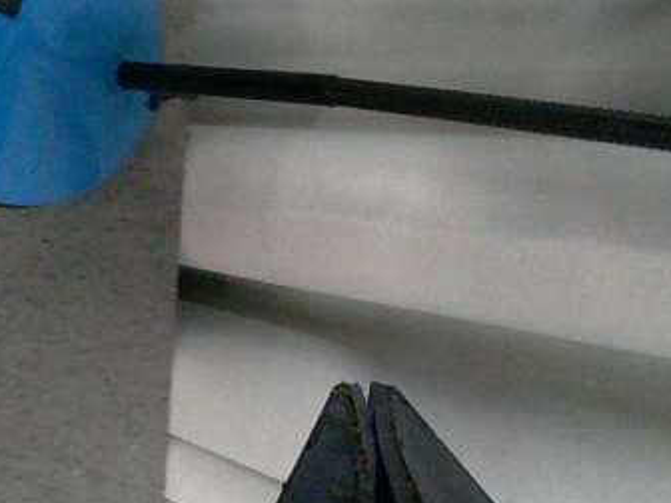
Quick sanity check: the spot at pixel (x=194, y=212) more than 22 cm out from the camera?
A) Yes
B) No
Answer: A
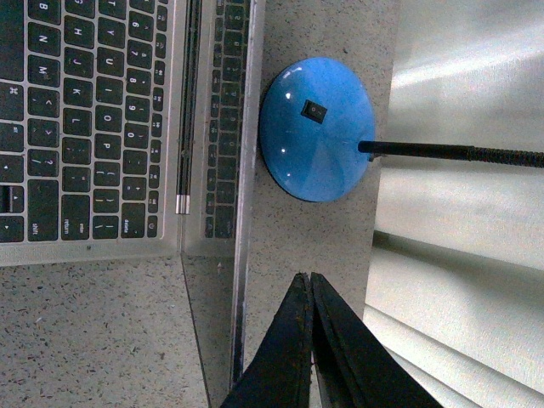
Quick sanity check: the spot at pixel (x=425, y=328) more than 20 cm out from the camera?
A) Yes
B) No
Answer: A
